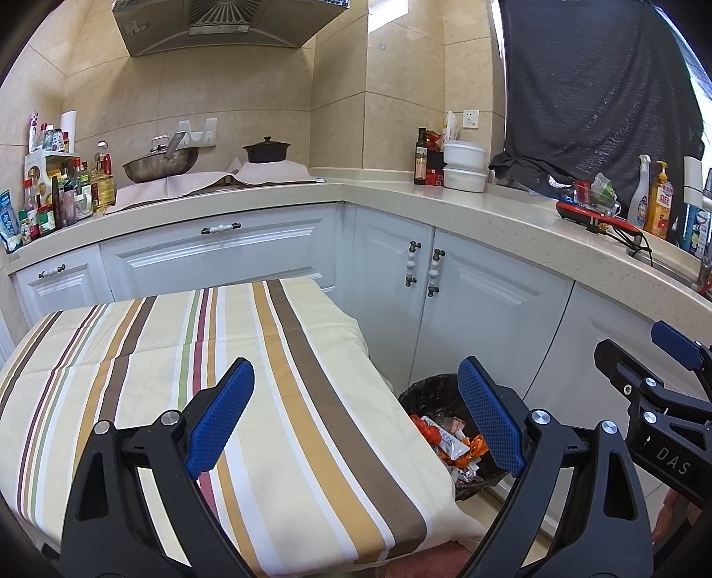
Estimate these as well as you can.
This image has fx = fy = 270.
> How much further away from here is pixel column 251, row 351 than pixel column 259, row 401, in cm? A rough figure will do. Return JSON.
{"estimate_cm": 8}
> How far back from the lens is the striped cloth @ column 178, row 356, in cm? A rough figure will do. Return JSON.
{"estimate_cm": 32}
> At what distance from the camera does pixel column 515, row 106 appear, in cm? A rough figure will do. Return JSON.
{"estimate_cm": 83}
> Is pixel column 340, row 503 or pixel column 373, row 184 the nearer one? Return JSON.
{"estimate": "pixel column 340, row 503"}
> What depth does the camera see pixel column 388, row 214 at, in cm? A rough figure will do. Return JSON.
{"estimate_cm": 73}
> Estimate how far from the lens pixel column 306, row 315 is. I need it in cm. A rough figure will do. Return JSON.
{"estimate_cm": 45}
